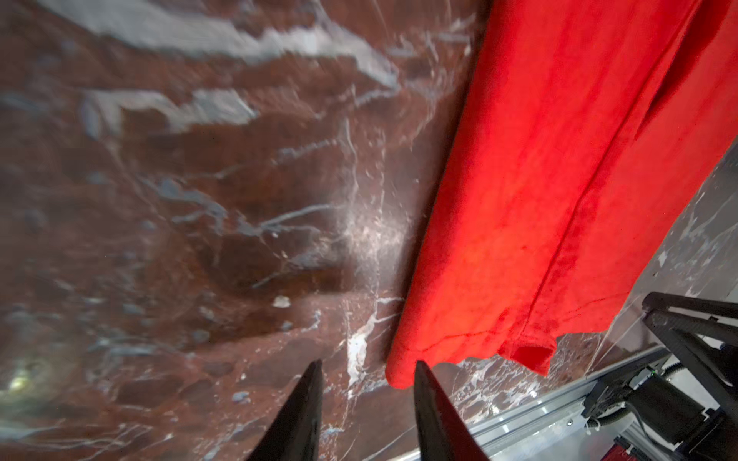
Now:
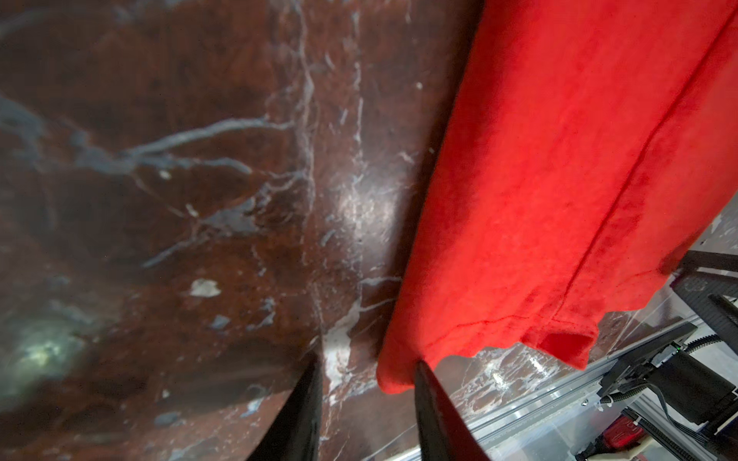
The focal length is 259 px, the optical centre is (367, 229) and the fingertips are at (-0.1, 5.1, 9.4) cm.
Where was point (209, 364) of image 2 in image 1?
[274, 355]
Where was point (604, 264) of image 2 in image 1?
[555, 291]
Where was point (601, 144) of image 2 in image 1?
[539, 208]
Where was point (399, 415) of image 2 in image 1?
[402, 414]
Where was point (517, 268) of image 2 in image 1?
[489, 293]
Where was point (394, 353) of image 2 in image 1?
[399, 354]
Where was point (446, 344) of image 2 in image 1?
[438, 351]
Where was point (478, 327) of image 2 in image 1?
[462, 338]
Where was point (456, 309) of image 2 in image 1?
[444, 323]
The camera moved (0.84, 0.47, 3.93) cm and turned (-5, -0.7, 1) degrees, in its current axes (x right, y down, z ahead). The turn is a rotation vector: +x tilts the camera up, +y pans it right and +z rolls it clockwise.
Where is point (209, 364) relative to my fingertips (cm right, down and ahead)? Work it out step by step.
Same point in image 1: (274, 355)
Lens distortion: small
Corrected for the turn = (274, 355) rotated by (5, 0.7, -1) degrees = (283, 329)
Disparity in x = 283 - 209 = 74 px
Pixels from centre = 283 - 367 = -84 px
Depth = (focal length * move right - pixels from centre * move ahead) / disparity = (259 * 0.84 - (-84) * 3.93) / 74 = (217.56 - (-330.12)) / 74 = 547.68 / 74 = 7.4 cm
Right of the camera ~ -4.5 cm
Down from the camera ~ 3.6 cm
From the fingertips = (right, down, depth) - fingertips = (-4.5, 3.6, 7.4) - (-0.1, 5.1, 9.4) = (-4.4, -1.5, -2.0) cm
Between the fingers? no
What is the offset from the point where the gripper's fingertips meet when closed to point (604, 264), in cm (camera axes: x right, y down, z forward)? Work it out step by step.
Same point in image 1: (555, 291)
Lens distortion: small
Corrected for the turn = (555, 291) rotated by (5, 0.7, -1) degrees = (558, 265)
Disparity in x = 558 - 604 = -46 px
Pixels from centre = 558 - 367 = 191 px
Depth = (focal length * move right - pixels from centre * move ahead) / disparity = (259 * 0.84 - 191 * 3.93) / (-46) = (217.56 - 750.63) / (-46) = -533.07 / (-46) = 11.6 cm
Right of the camera = (x - centre x) * depth / focal length = (604 - 367) * 11.6 / 259 = 10.6 cm
Down from the camera = (y - centre y) * depth / focal length = (264 - 229) * 11.6 / 259 = 1.6 cm
From the fingertips = (right, down, depth) - fingertips = (10.6, 1.6, 11.6) - (-0.1, 5.1, 9.4) = (10.7, -3.5, 2.2) cm
Between the fingers? no
